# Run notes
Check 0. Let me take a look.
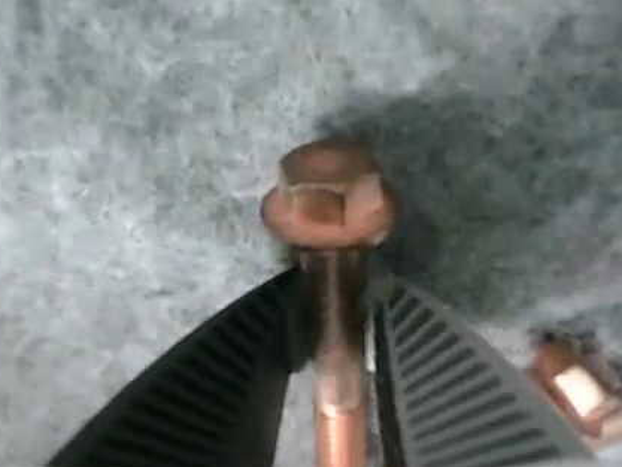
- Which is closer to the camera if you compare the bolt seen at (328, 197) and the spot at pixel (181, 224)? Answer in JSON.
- {"estimate": "bolt seen at (328, 197)"}
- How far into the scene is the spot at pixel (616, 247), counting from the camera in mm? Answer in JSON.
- {"estimate_mm": 124}
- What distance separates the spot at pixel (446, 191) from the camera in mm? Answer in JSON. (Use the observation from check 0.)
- {"estimate_mm": 120}
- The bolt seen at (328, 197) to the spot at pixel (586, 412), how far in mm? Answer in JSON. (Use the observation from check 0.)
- {"estimate_mm": 72}
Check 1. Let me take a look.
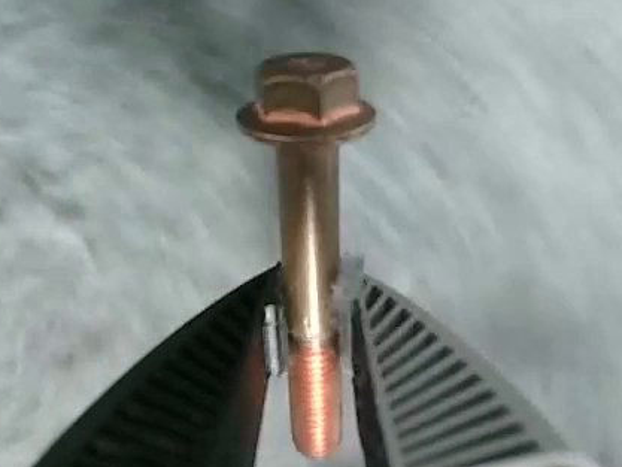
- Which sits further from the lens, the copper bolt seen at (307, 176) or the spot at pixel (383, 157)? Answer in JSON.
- {"estimate": "spot at pixel (383, 157)"}
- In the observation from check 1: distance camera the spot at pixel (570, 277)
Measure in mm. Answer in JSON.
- {"estimate_mm": 174}
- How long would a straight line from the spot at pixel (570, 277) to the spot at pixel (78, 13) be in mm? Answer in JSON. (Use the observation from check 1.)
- {"estimate_mm": 133}
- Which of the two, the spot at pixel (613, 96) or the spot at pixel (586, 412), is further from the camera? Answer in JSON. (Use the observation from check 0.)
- {"estimate": "spot at pixel (586, 412)"}
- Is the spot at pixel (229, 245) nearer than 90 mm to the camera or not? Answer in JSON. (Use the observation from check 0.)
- {"estimate": false}
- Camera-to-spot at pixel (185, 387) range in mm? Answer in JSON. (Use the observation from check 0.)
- {"estimate_mm": 99}
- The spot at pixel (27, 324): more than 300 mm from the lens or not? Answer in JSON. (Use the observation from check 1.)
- {"estimate": false}
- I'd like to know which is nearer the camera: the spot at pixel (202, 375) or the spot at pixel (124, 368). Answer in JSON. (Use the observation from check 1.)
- {"estimate": "spot at pixel (202, 375)"}
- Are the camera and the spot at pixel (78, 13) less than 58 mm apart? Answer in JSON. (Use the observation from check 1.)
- {"estimate": false}
